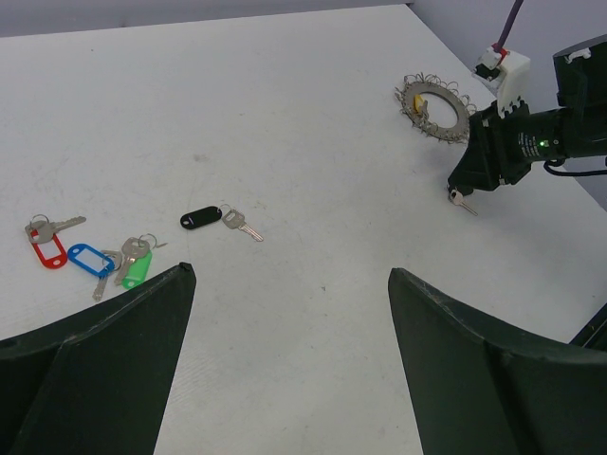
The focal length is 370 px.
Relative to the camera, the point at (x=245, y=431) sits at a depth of 13.2in.
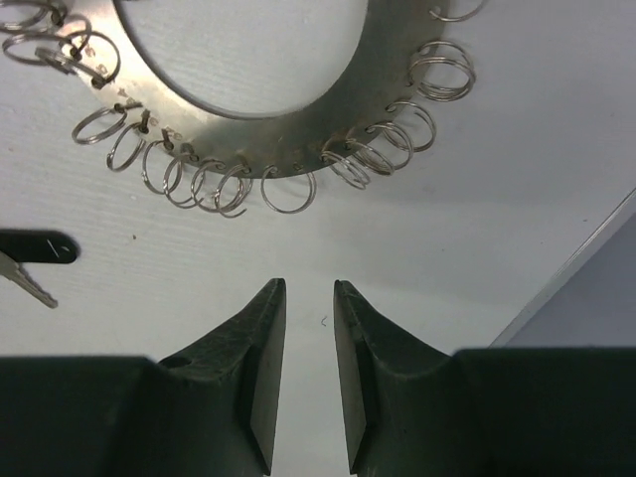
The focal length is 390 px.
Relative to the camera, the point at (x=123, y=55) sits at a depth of 5.6in.
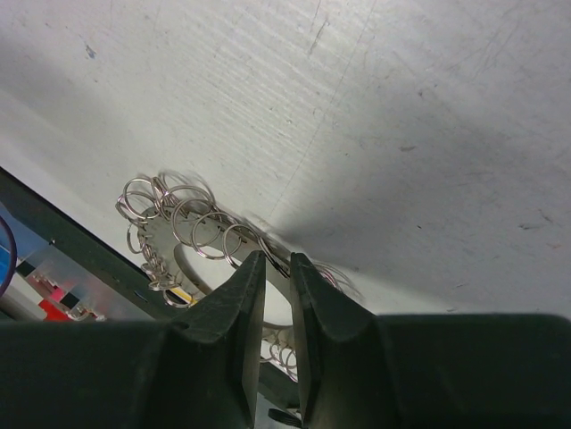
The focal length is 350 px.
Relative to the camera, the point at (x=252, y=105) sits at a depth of 4.3in.
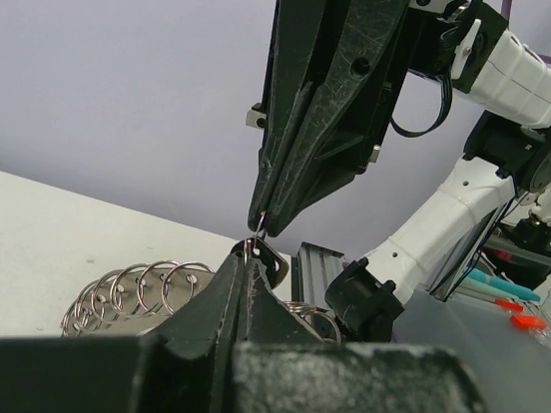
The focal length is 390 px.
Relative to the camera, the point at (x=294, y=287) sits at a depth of 27.0in.
